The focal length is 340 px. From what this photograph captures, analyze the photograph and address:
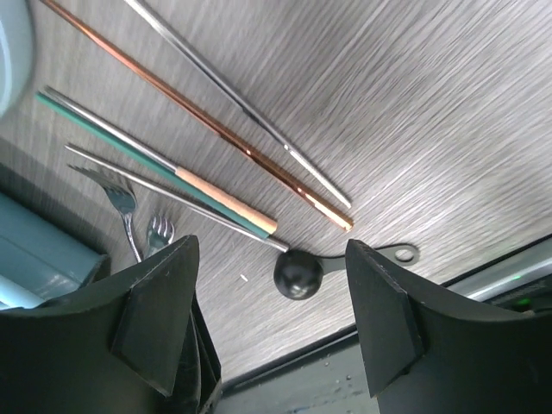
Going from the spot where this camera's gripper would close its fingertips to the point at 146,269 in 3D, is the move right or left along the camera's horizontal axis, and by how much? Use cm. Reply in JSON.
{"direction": "left", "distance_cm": 3.8}

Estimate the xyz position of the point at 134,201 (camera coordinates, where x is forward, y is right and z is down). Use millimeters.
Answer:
(270, -114, -4)

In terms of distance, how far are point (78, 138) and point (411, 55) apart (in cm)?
23.0

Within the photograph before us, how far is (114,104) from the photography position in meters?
0.220

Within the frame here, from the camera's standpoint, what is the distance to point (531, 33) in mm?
137

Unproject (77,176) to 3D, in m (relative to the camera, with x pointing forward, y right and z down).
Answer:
(0.274, -0.164, -0.025)

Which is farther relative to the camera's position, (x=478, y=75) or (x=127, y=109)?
(x=127, y=109)

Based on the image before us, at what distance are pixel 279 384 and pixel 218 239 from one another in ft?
0.743

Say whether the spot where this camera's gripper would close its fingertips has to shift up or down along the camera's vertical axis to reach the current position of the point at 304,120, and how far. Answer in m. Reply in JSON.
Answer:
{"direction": "up", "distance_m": 0.066}

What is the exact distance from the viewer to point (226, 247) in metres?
0.274

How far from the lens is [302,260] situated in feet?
0.799

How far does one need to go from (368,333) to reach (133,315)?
0.076 metres

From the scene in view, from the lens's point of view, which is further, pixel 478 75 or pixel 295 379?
pixel 295 379

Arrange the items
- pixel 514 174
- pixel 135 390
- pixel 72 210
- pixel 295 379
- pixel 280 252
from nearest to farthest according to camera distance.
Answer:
pixel 135 390, pixel 514 174, pixel 280 252, pixel 72 210, pixel 295 379

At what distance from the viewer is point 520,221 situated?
0.188 meters

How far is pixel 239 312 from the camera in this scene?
328 millimetres

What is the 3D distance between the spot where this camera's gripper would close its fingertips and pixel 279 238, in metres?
0.101

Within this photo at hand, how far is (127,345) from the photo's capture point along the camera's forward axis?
3.15 inches

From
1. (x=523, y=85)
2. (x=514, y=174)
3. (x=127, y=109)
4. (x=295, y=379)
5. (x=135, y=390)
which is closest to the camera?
(x=135, y=390)

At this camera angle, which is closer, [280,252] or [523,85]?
[523,85]

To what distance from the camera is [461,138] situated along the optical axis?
6.70 inches

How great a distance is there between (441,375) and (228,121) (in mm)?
173

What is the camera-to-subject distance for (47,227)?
30.6 cm

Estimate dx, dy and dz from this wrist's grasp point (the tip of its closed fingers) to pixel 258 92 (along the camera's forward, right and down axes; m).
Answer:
(0.037, -0.008, -0.081)

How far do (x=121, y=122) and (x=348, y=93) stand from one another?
152 mm

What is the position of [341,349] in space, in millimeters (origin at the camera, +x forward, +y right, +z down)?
(317, 61, 135)

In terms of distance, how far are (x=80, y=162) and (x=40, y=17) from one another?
10.2 centimetres
